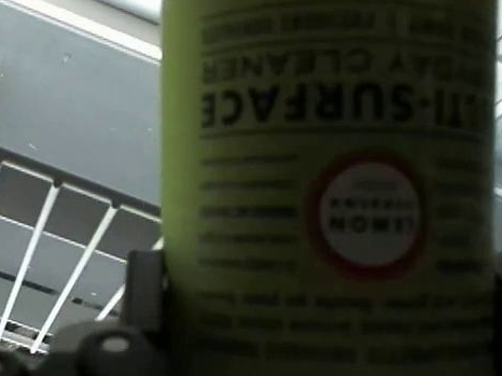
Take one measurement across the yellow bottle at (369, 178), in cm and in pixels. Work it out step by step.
Real size ≈ 5.9 cm
Edge pixels: (161, 178), (493, 178)
Size in the image = 493 − 161 = 332 px
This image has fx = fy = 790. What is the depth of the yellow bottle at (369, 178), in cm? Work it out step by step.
Depth = focal length × real size ÷ size in the image = 790 × 5.9 ÷ 332 = 14.0 cm
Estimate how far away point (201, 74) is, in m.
0.140
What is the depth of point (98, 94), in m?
0.806
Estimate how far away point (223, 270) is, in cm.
13.5
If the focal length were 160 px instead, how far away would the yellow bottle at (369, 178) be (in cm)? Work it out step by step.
Depth = focal length × real size ÷ size in the image = 160 × 5.9 ÷ 332 = 2.8 cm
